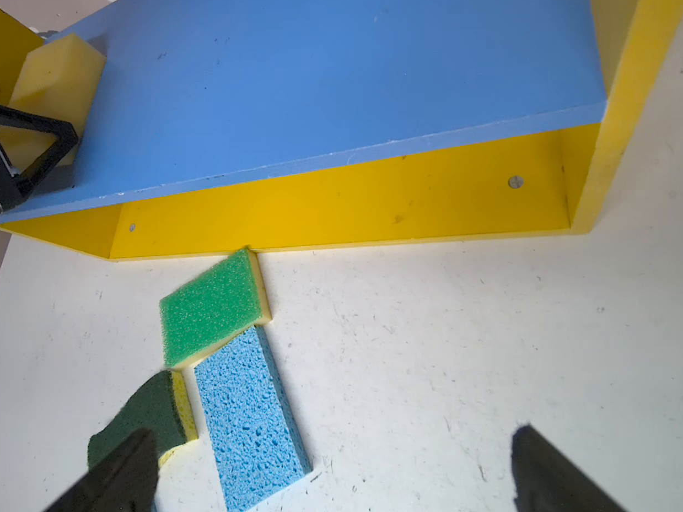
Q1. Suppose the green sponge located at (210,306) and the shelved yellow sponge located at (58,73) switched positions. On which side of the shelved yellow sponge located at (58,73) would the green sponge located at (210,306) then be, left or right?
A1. left

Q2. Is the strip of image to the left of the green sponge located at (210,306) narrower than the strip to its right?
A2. yes

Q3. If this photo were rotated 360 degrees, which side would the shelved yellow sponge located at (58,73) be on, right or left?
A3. left

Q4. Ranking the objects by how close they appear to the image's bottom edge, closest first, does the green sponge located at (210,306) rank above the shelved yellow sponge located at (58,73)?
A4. yes

